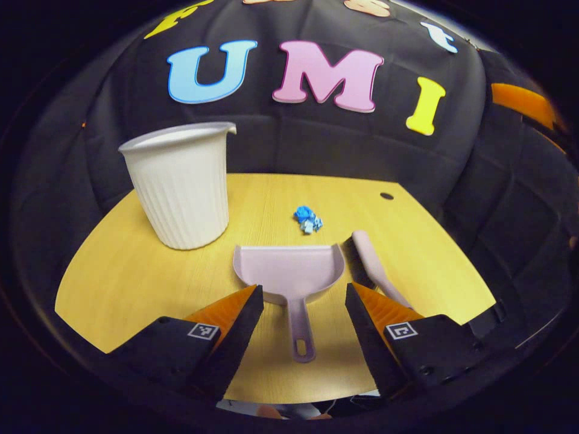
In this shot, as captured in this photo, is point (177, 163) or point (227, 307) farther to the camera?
point (177, 163)

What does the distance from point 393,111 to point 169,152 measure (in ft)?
2.362

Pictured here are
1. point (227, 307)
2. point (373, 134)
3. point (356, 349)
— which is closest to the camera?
point (227, 307)

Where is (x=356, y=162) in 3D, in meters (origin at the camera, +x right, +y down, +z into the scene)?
(0.251, -0.238, 0.676)

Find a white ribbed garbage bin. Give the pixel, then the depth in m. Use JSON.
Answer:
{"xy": [181, 184], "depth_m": 0.265}

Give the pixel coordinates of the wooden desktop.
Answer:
(120,271)

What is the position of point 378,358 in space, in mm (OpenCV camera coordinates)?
(42, 78, 61)

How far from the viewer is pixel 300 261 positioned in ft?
1.163

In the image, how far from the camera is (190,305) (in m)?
0.254

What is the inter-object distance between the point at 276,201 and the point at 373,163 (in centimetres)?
42.9

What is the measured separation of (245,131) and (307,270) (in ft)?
1.730

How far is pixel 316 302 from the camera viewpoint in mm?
280

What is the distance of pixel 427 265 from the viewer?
34.5 centimetres

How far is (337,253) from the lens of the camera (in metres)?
0.354

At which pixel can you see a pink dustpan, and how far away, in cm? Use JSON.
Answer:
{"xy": [288, 272], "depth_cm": 33.0}

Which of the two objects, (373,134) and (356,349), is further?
(373,134)

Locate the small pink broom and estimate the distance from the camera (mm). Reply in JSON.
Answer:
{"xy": [374, 264], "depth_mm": 289}

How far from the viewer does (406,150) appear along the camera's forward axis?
0.641 metres

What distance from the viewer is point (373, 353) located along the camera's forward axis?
0.222 feet

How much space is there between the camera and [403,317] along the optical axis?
0.083 metres

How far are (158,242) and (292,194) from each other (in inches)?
15.96
